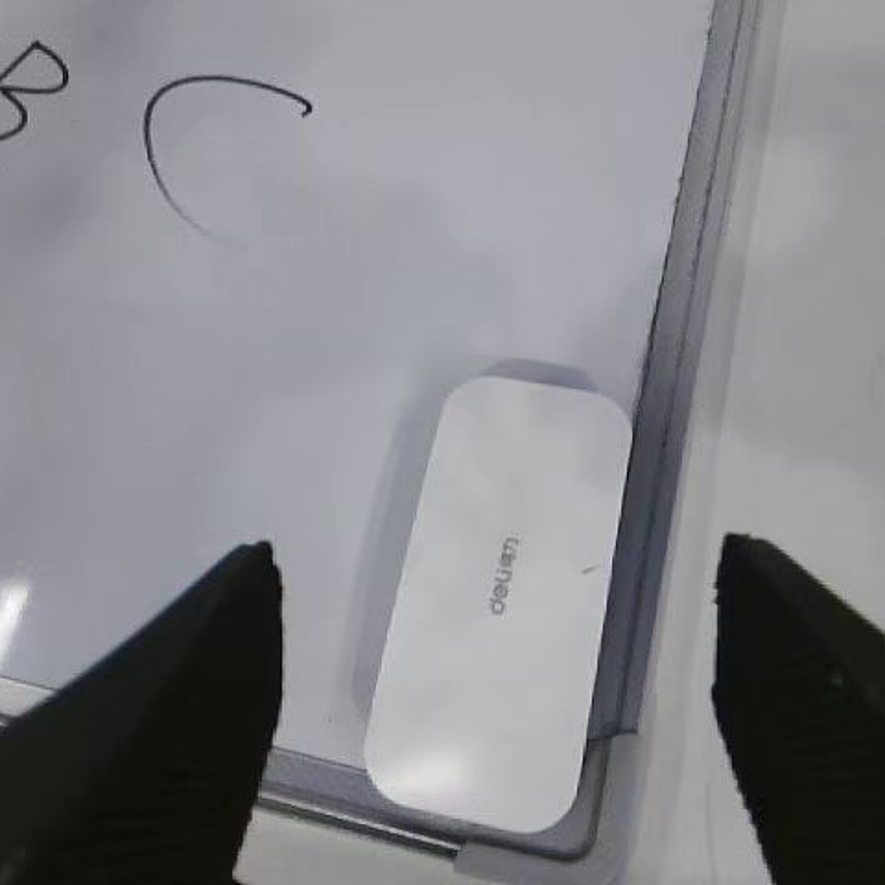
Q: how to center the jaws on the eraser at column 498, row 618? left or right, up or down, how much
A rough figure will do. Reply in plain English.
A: Lining up the fingers on the eraser at column 498, row 618 means moving them 0 centimetres right and 9 centimetres down.
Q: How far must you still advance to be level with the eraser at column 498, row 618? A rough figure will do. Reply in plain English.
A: The eraser at column 498, row 618 lies ahead of the gripper tips, along the gripper axis, by 11 centimetres.
